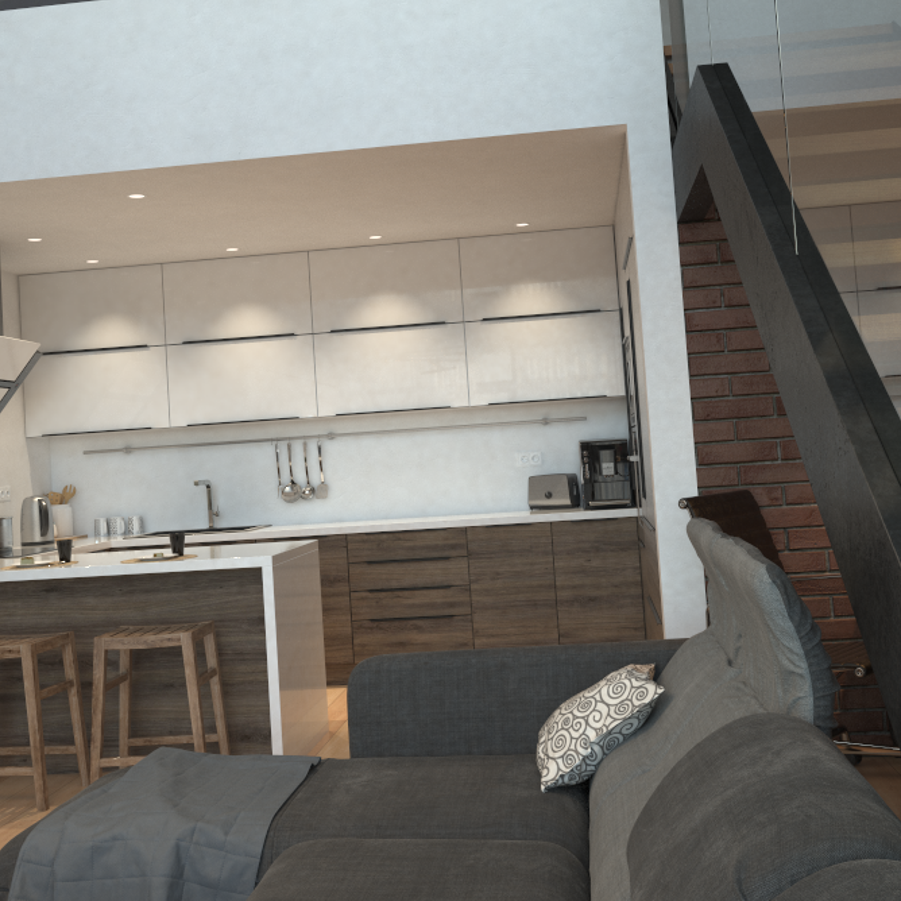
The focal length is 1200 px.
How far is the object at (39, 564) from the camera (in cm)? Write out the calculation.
Opposite edges: (1, 566), (77, 563)
True size ≈ 31.1 cm
Apparent size = √((77 - 1)² + (566 - 563)²) = 76 px
Depth = focal length × true size / apparent size = 1200 × 31.1 / 76 = 491.1 cm
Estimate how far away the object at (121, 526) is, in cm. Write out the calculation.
Opposite edges: (94, 528), (142, 525)
True size ≈ 28.8 cm
Apparent size = √((142 - 94)² + (528 - 525)²) = 48 px
Depth = focal length × true size / apparent size = 1200 × 28.8 / 48 = 720.0 cm
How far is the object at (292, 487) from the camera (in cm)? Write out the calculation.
Opposite edges: (291, 441), (291, 502)
True size ≈ 35.8 cm
Apparent size = 502 - 441 = 61 px
Depth = focal length × true size / apparent size = 1200 × 35.8 / 61 = 704.3 cm
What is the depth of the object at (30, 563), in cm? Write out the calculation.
Opposite edges: (5, 567), (49, 566)
True size ≈ 18.1 cm
Apparent size = √((49 - 5)² + (567 - 566)²) = 44 px
Depth = focal length × true size / apparent size = 1200 × 18.1 / 44 = 493.6 cm
